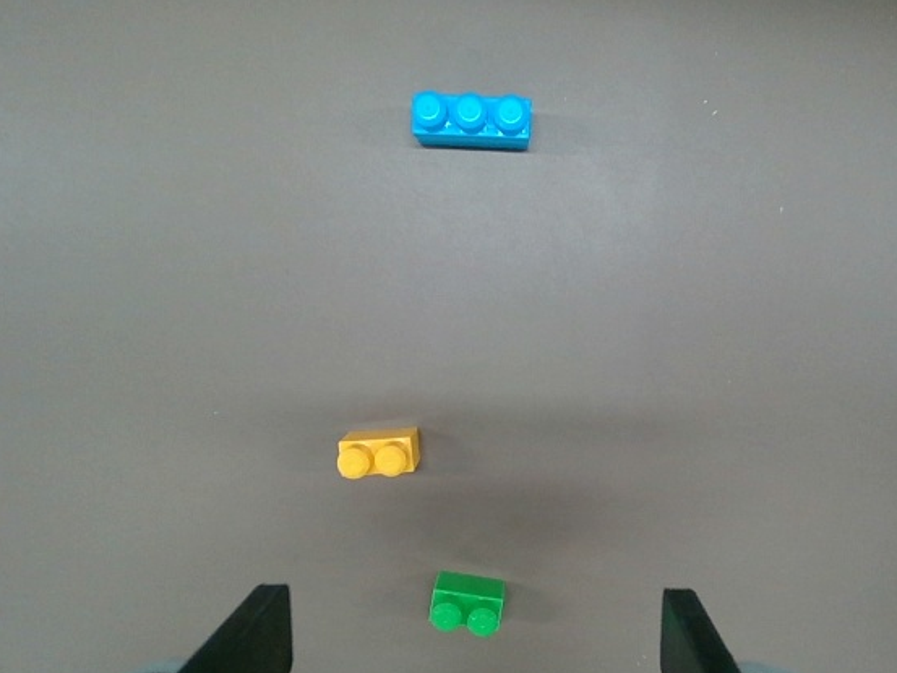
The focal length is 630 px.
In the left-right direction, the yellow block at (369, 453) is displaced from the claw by 117 mm left.
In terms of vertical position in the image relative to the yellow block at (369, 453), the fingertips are further down.
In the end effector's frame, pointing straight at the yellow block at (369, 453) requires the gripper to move down.
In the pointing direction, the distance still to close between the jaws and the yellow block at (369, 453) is 361 mm.
